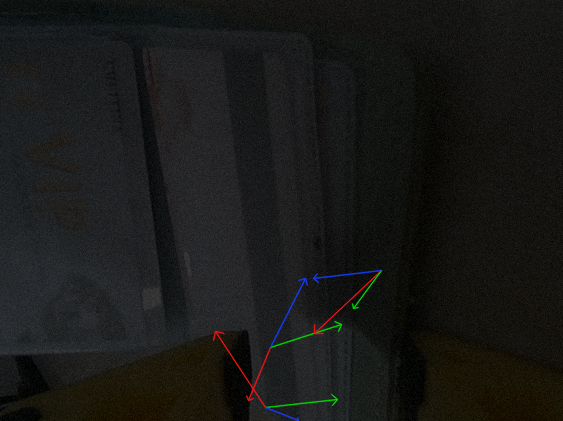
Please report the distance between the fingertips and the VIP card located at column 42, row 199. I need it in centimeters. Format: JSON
{"estimate_cm": 8.6}
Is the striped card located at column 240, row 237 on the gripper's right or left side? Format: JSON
{"estimate": "left"}
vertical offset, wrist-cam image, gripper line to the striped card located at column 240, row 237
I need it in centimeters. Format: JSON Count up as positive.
{"up_cm": 1.1}
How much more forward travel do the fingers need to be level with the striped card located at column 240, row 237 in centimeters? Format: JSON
{"estimate_cm": 2.3}
